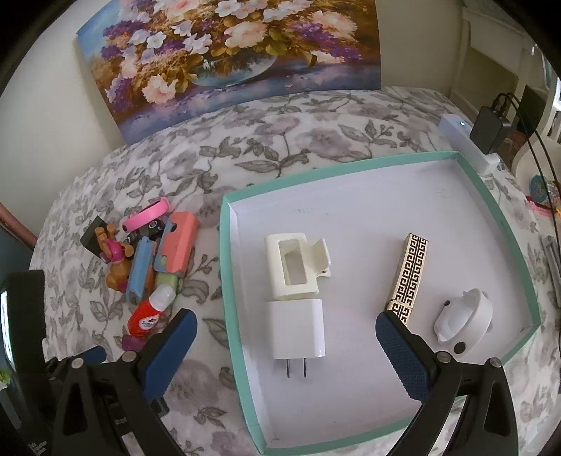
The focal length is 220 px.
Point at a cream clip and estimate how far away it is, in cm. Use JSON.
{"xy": [292, 266], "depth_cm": 16.2}
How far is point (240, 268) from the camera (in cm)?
19.4
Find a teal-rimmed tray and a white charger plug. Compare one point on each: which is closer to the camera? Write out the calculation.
Teal-rimmed tray: pixel (224, 266), depth ~ 17.2 cm
White charger plug: pixel (296, 328), depth ~ 13.8 cm
Compare the depths: 13.8 < 17.2
Closer: white charger plug
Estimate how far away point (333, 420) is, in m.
0.13
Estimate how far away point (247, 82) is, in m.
0.32
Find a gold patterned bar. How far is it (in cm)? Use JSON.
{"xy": [408, 276], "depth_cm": 15.0}
